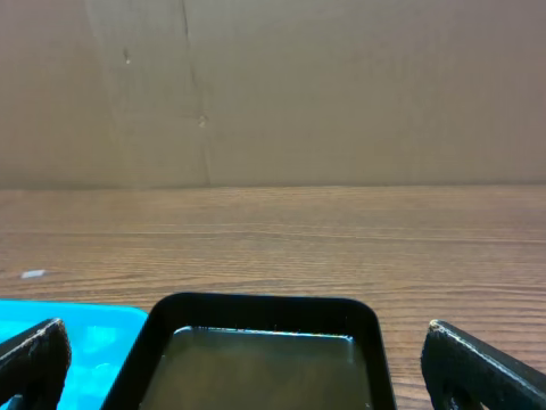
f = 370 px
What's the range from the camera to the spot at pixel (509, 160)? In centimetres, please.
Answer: Around 60.1 cm.
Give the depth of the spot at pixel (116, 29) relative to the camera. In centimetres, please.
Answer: It's 53.7 cm away.
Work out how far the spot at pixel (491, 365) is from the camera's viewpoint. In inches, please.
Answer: It's roughly 2.9 in from the lens.
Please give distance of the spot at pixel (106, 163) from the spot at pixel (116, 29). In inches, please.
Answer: I get 9.2 in.
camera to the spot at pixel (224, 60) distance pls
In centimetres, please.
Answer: 55.2 cm from the camera.
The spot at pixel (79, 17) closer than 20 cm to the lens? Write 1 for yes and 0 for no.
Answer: 0
